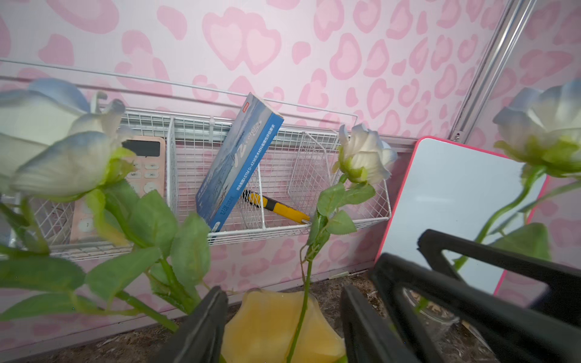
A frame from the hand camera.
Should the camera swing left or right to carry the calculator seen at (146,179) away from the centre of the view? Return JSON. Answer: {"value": "right"}
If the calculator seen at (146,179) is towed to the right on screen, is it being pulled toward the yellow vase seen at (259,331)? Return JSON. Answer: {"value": "yes"}
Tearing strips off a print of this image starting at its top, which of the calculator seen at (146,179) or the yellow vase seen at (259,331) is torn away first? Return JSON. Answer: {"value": "the calculator"}
